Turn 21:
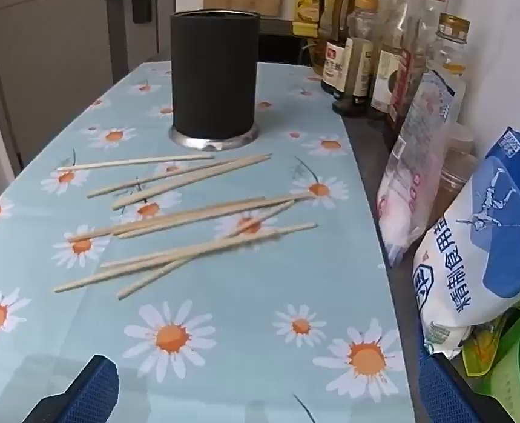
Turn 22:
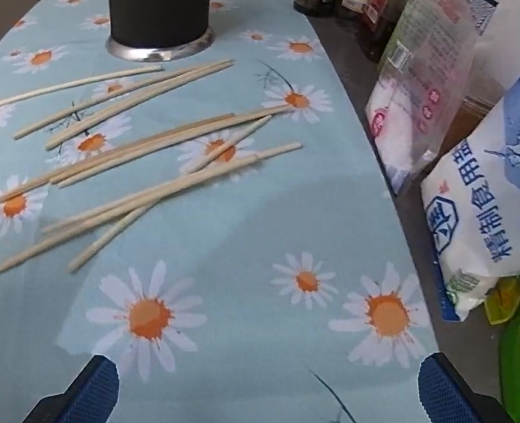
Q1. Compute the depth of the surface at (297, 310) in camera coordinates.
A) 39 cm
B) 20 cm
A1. B)

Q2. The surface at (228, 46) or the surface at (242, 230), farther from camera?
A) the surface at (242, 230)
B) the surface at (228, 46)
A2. B)

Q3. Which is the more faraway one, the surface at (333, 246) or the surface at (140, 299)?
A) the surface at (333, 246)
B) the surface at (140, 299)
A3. A)

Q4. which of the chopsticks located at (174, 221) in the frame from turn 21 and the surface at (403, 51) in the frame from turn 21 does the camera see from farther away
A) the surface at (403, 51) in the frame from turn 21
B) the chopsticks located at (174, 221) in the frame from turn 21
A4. A)

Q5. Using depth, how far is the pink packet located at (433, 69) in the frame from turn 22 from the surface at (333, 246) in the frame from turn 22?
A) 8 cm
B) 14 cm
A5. B)

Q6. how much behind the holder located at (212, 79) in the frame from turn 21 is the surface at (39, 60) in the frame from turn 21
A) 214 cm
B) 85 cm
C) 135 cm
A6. B)

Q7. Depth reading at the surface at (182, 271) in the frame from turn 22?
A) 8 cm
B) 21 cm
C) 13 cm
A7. B)

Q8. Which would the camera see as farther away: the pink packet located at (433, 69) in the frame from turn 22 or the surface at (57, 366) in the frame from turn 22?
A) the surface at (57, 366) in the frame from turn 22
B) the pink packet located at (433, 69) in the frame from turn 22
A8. B)

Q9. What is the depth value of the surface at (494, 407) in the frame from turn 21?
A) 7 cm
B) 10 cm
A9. A)

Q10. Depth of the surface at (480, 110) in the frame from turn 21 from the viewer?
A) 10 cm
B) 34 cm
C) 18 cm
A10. B)

